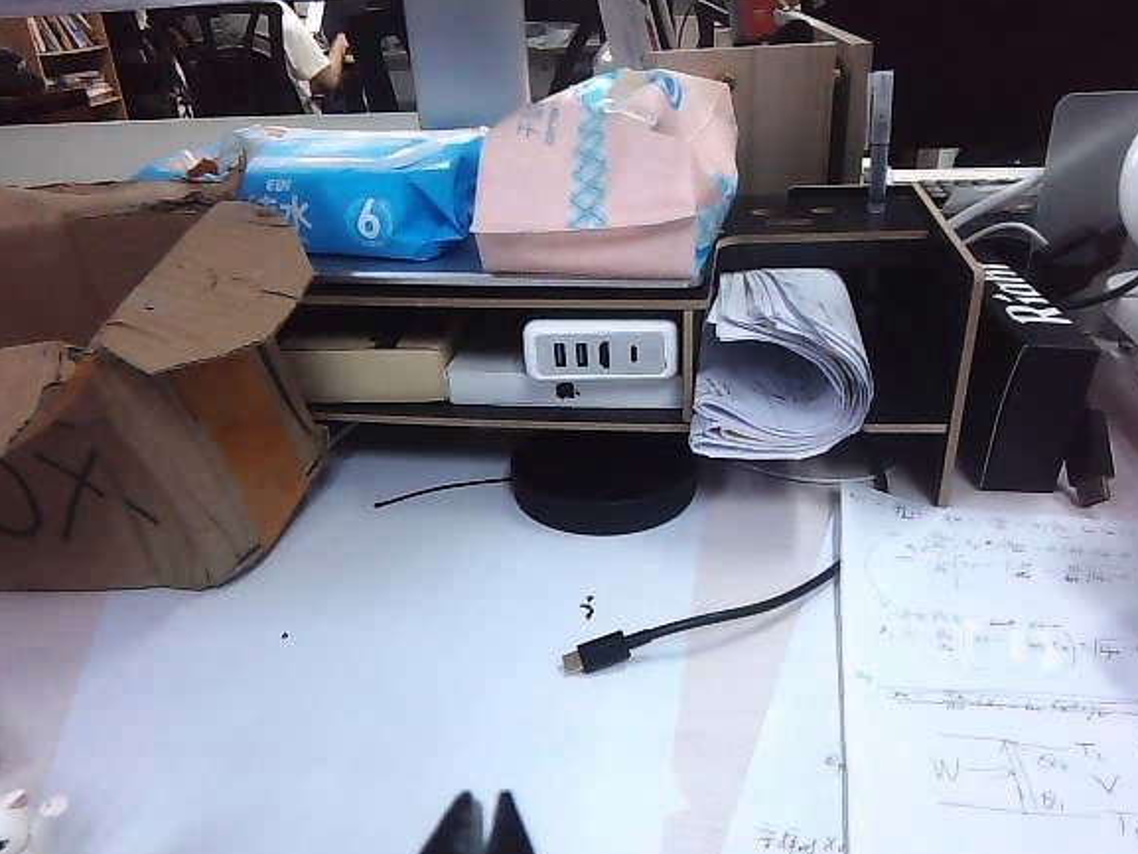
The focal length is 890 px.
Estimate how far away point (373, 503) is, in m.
0.480
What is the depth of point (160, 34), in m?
3.300
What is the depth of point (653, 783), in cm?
30.3
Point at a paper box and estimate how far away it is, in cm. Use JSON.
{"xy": [123, 438], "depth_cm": 35.3}
